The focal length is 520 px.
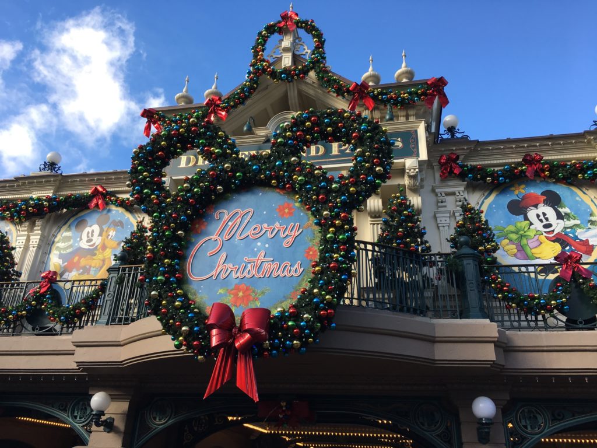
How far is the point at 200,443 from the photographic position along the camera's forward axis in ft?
36.4

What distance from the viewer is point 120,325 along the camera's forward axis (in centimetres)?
848

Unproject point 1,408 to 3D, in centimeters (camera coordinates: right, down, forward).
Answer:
(-553, 344, 977)

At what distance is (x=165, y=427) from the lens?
8.49 metres

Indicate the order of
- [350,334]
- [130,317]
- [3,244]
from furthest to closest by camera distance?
1. [3,244]
2. [130,317]
3. [350,334]

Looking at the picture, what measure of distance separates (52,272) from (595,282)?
10736 millimetres

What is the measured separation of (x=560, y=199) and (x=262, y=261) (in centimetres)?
694

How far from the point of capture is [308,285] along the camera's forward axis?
6.98m

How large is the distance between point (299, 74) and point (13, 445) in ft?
34.2

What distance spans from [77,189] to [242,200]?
7.56 m

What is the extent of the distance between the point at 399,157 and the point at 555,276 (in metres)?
3.78

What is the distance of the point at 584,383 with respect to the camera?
7527mm

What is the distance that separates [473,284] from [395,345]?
1.59m

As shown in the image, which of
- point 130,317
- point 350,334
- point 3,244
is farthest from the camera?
point 3,244

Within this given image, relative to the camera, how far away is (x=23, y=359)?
9.12 meters

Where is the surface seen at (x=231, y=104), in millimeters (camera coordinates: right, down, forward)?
(-1456, -2590, 11336)

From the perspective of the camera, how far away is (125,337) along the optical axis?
810 centimetres

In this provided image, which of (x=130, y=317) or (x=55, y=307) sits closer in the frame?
(x=130, y=317)

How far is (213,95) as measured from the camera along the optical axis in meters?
13.5

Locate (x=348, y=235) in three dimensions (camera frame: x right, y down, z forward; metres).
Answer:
(0.69, 0.15, 7.14)

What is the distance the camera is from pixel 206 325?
22.2 ft

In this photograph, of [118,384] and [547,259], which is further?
[547,259]
